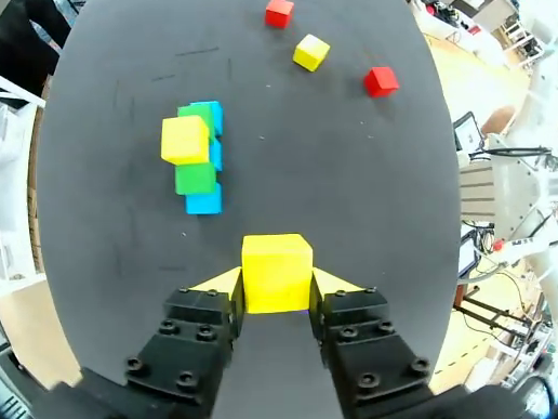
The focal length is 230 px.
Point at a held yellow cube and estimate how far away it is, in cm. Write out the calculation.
Position in the image: (277, 273)
Opposite edges: (242, 275), (313, 272)
Span in the image = sqrt((313 - 242)**2 + (275 - 272)**2) = 71 px
Real span ~ 3.2 cm
Depth = focal length * real span / span in the image = 230 * 3.2 / 71 = 10.4 cm
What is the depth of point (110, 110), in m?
0.235
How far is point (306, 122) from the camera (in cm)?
25.6
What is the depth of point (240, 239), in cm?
24.0
